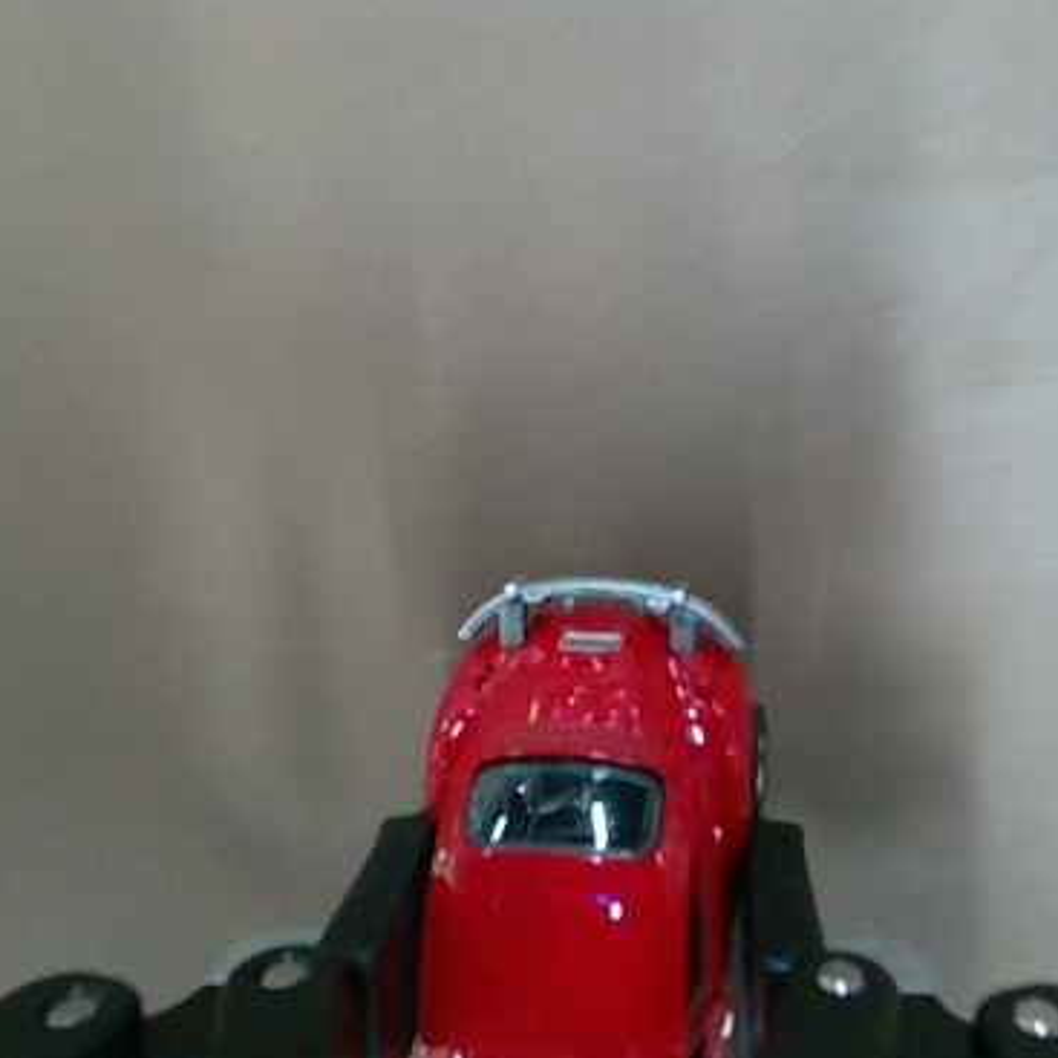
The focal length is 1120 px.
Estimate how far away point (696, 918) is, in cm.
13.7
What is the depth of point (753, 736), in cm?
16.8
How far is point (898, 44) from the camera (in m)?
0.171
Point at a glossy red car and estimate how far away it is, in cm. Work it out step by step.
Location: (598, 730)
Opposite edges: (433, 871), (733, 879)
Size in pixels = sqrt((733 - 433)^2 + (879 - 871)^2) = 300 px
Physical size: about 3.8 cm
Depth = focal length * physical size / size in pixels = 1120 * 3.8 / 300 = 14.2 cm
